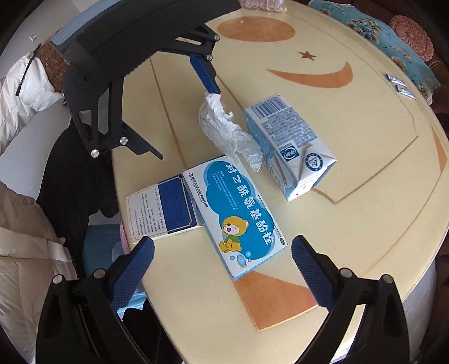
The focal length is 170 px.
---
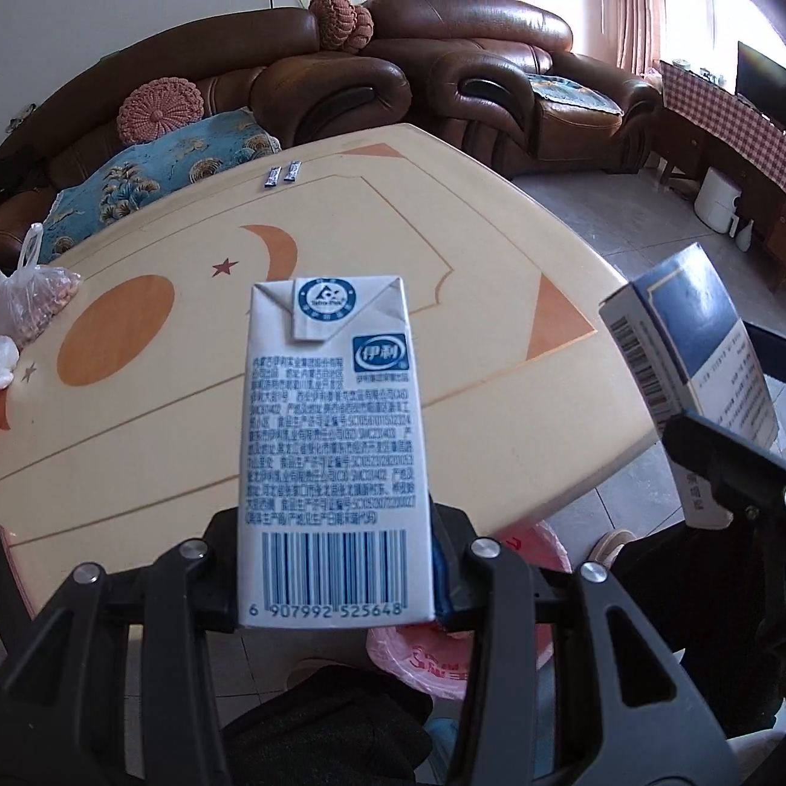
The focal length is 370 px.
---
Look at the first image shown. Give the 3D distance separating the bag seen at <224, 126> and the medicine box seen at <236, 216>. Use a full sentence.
The medicine box seen at <236, 216> lies at a distance from the bag seen at <224, 126> of about 8.4 centimeters.
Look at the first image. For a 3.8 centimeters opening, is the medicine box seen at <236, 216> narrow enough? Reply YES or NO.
NO
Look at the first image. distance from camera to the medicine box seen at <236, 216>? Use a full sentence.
The estimated depth of the medicine box seen at <236, 216> from the camera is 15.5 centimeters.
